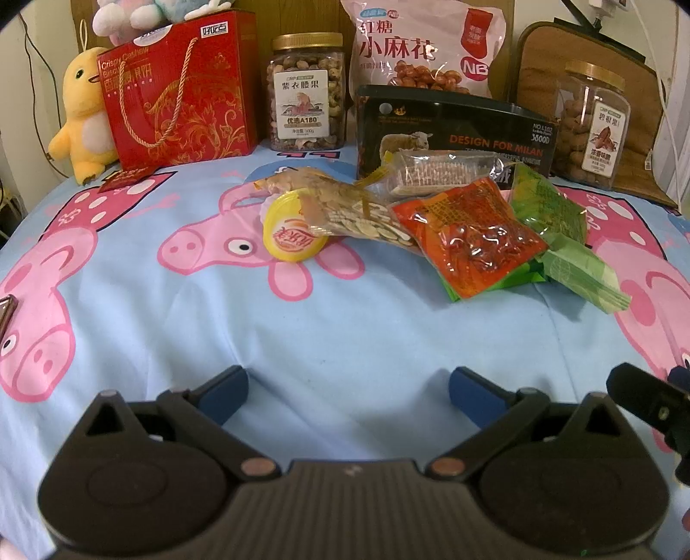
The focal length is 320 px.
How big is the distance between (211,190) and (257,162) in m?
0.08

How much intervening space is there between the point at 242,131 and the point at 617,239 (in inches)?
17.17

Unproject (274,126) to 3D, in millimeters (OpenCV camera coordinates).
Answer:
(-94, -206, 343)

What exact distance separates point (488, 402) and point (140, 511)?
0.356ft

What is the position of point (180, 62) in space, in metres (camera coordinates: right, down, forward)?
(-0.199, -0.272, 0.258)

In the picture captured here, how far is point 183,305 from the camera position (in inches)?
6.87

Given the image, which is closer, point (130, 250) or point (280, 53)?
point (130, 250)

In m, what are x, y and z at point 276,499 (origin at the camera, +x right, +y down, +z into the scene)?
(-0.014, 0.037, 0.049)

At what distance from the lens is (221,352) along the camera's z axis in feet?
0.50

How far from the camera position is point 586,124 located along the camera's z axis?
0.904ft

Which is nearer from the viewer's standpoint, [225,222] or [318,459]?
[318,459]

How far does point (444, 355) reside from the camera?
0.15 metres

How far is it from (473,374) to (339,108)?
0.34 meters

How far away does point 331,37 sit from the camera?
0.28 metres

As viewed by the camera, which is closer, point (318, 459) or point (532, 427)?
point (532, 427)

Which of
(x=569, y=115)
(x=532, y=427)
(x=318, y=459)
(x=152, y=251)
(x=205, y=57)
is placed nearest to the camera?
(x=532, y=427)

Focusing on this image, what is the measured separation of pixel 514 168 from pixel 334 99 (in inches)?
8.68

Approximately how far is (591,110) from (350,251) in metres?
0.36

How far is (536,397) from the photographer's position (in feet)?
0.27

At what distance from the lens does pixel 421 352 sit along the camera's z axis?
155 mm

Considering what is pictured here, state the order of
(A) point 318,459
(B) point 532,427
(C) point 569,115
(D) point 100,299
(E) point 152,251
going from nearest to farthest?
(B) point 532,427 → (A) point 318,459 → (D) point 100,299 → (E) point 152,251 → (C) point 569,115

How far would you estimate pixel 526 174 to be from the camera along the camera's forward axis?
23.3 centimetres

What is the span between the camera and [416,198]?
8.01 inches
